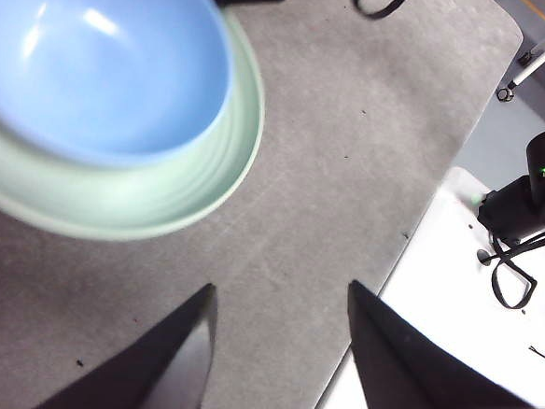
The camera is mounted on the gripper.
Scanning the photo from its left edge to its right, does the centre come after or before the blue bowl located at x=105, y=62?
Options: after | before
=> after
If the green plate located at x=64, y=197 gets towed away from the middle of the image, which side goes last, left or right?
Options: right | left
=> right
